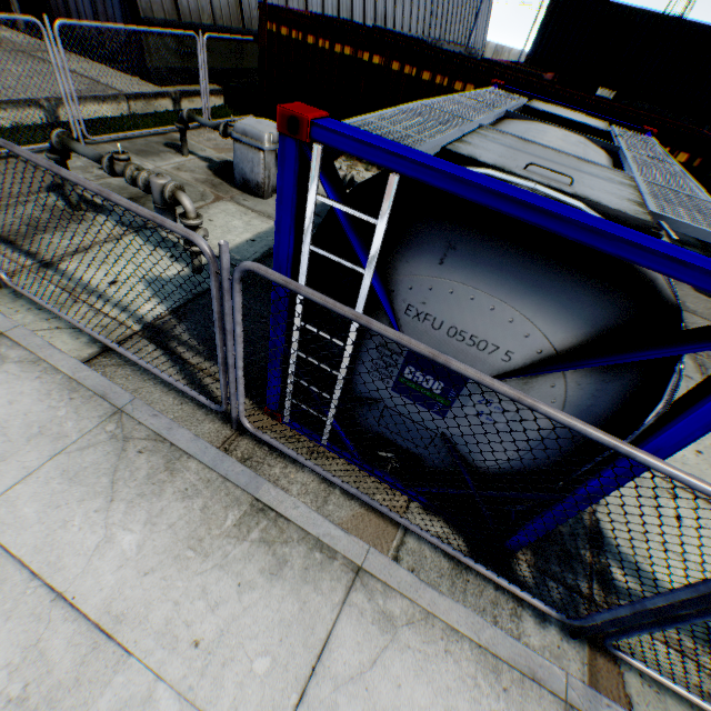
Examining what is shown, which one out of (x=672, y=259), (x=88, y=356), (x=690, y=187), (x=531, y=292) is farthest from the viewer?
(x=88, y=356)

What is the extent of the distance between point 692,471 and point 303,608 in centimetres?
540

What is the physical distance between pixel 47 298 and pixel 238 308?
12.4 feet

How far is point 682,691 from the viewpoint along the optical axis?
9.41 feet

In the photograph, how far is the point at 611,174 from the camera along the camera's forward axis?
2.82 metres

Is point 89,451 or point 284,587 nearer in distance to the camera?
point 284,587

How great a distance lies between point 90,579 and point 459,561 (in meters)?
3.13

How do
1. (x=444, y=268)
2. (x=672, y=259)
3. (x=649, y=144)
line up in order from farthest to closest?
(x=649, y=144) > (x=444, y=268) > (x=672, y=259)

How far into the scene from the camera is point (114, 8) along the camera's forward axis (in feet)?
34.7

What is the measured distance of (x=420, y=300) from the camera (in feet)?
7.91

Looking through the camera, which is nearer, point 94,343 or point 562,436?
point 562,436

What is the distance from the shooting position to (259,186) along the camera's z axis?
7.82 metres

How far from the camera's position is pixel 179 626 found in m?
2.67

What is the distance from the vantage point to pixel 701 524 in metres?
4.26

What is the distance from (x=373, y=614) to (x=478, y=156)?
3598 millimetres

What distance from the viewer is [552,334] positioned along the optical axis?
2.19 meters

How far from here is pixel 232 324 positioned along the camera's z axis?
2.91 metres

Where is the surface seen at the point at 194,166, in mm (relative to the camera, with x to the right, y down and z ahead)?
(-3891, -4591, 8617)

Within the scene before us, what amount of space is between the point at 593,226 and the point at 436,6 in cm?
3692

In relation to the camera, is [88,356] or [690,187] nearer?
[690,187]

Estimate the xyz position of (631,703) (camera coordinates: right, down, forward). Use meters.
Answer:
(2.25, 2.84, 2.90)

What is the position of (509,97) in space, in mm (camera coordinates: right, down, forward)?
(2450, -4112, 5660)

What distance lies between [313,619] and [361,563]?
0.58 m
